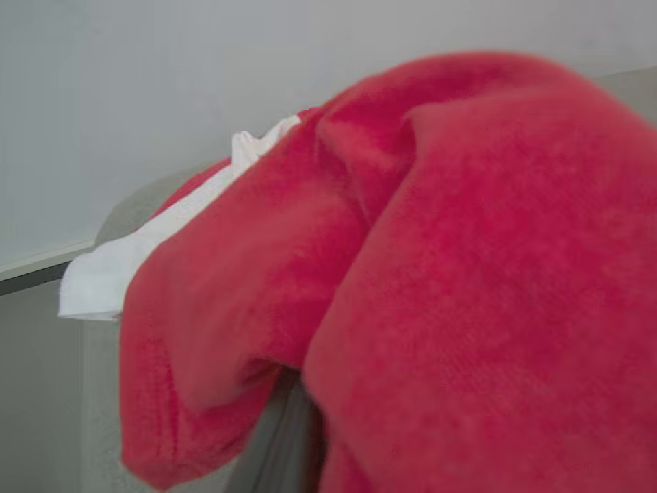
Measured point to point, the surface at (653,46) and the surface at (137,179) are 920 mm apart.
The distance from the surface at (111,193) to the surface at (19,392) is 371 mm.
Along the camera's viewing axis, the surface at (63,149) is 479 mm out.
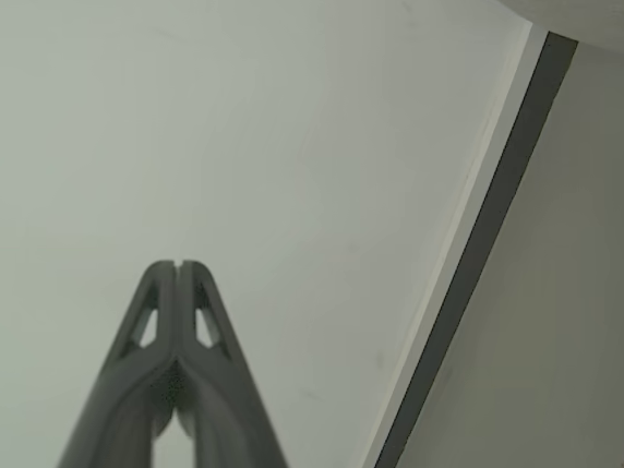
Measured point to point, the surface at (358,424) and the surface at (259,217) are 422 mm apart.
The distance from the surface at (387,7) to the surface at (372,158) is 171 mm.
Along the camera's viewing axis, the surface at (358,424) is 901 mm out.
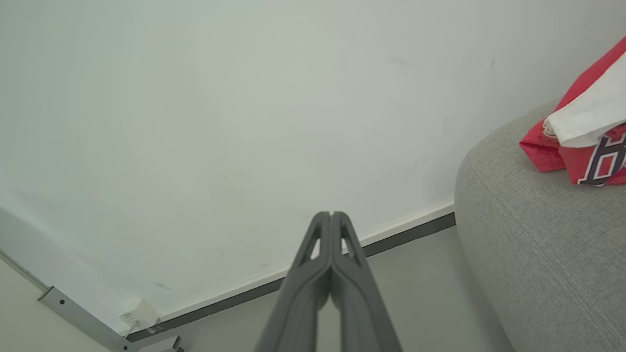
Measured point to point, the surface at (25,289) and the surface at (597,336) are 1078 mm apart.
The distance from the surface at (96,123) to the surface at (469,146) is 828 mm.
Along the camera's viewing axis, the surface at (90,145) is 712 mm out.
